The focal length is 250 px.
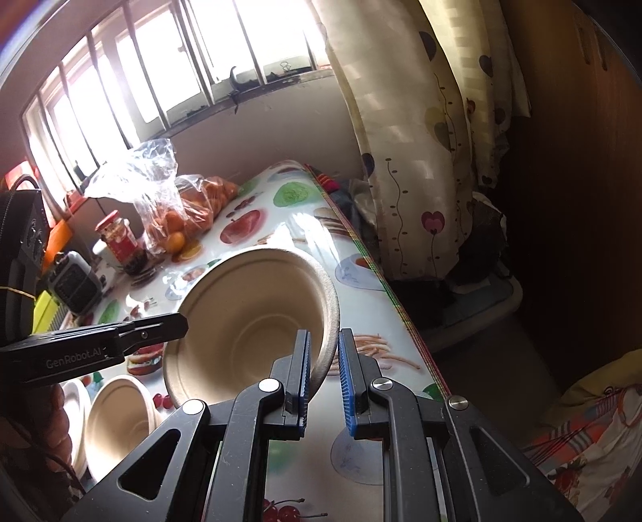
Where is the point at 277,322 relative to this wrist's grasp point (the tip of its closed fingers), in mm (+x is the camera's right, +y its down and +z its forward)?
(-34, 1, 53)

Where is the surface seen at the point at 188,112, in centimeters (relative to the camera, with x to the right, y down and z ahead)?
(-35.9, -43.5, 49.5)

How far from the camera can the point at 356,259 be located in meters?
0.270

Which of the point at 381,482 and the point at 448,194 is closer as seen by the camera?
the point at 381,482

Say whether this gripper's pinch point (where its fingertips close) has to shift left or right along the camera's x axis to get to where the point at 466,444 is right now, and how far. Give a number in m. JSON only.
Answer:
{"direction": "right", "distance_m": 0.038}

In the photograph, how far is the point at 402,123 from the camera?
316 millimetres

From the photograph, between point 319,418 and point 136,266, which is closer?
point 319,418

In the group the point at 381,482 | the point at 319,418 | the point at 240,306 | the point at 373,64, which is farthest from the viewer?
the point at 373,64

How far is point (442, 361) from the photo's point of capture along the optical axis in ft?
2.127

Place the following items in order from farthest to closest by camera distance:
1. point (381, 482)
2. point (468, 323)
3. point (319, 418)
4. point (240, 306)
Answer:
1. point (468, 323)
2. point (240, 306)
3. point (319, 418)
4. point (381, 482)

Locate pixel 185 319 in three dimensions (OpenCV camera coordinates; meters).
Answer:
(-0.097, 0.033, 0.157)

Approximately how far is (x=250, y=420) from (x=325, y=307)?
0.083 metres

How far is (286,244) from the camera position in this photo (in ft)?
1.034

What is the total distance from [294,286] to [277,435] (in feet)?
0.377

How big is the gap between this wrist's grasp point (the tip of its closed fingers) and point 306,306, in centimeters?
4.3

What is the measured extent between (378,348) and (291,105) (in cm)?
58.8

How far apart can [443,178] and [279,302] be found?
1.043 feet

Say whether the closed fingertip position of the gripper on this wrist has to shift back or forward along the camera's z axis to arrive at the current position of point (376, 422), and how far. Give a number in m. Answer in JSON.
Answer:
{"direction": "back", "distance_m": 0.064}

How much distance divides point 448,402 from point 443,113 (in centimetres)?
38.3

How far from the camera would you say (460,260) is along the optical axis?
498 millimetres

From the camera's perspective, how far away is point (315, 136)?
570 millimetres

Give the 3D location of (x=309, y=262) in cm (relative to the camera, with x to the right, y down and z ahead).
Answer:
(-0.7, -0.7, 15.2)

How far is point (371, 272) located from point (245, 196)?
356 mm

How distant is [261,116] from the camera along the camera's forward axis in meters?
0.514

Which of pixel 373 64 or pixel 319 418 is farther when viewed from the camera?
pixel 373 64

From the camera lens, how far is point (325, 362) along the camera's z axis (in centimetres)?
10.8

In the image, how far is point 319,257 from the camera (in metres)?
0.279
